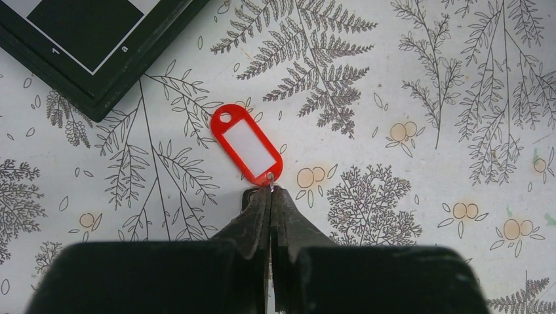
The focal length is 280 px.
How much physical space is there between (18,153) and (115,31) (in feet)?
0.270

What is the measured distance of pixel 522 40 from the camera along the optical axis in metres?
0.168

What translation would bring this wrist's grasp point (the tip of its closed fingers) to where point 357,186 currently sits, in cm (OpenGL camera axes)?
(4.7, 0.4, -1.1)

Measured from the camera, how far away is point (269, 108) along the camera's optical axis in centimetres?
15.4

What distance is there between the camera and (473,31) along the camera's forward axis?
16.4 centimetres

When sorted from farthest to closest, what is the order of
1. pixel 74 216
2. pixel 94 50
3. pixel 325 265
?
pixel 74 216
pixel 94 50
pixel 325 265

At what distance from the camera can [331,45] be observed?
0.512ft

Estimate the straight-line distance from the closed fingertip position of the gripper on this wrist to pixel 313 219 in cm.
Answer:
2.8

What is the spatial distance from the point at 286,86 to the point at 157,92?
6.9 cm

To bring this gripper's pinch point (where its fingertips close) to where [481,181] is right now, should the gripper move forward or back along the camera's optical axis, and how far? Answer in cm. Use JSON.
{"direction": "forward", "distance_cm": 1.9}

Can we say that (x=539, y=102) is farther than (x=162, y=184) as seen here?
Yes

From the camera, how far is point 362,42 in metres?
0.158

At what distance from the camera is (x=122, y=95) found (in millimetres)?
127

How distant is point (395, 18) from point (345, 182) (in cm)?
9.8

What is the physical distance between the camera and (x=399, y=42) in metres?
0.160

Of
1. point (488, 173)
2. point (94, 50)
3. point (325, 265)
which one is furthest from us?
point (488, 173)

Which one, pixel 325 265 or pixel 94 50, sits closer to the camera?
pixel 325 265

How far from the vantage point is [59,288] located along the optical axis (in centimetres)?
3.0

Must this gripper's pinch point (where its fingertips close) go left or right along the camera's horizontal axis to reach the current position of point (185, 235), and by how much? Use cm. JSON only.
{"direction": "left", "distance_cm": 4.8}

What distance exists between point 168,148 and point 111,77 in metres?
0.043

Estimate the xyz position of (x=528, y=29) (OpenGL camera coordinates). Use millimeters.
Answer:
(150, 78, -168)

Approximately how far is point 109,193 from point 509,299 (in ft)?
0.802

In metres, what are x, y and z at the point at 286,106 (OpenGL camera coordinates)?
(0.004, 0.029, -0.155)

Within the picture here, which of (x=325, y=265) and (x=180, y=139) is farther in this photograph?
(x=180, y=139)

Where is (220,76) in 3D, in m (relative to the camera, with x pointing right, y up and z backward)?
(-0.031, 0.045, -0.151)

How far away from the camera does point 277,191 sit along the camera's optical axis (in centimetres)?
13.6

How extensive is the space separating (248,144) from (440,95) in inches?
4.53
